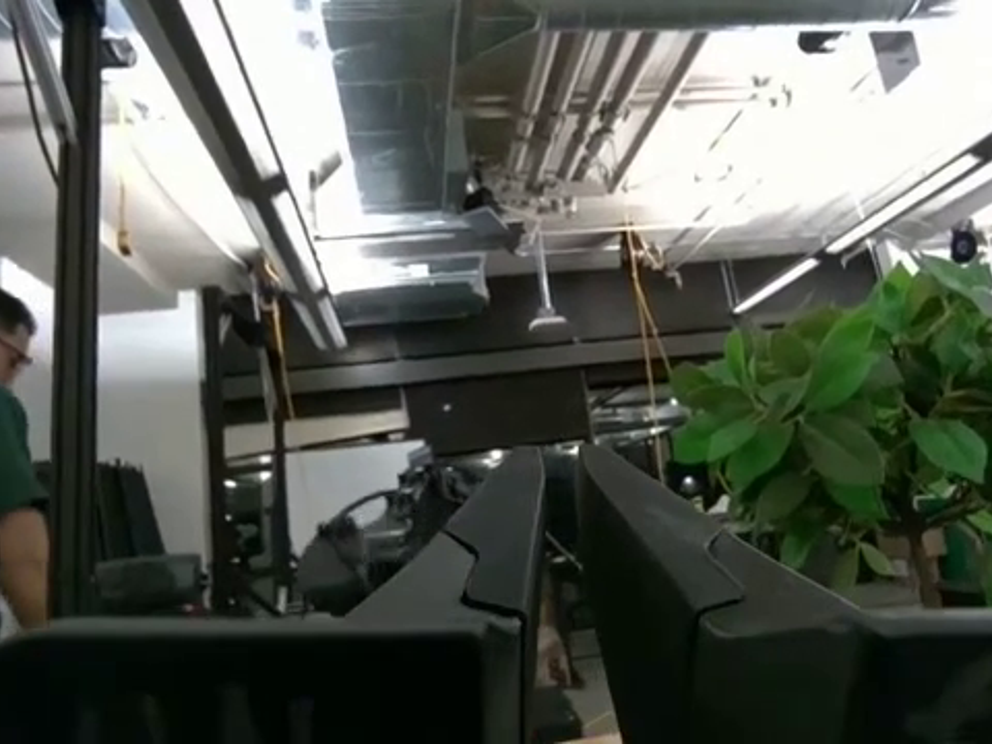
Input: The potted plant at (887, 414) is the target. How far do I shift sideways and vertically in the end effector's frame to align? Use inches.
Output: right: 7.1 inches / down: 3.3 inches
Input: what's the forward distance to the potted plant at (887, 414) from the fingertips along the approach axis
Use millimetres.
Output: 211 millimetres
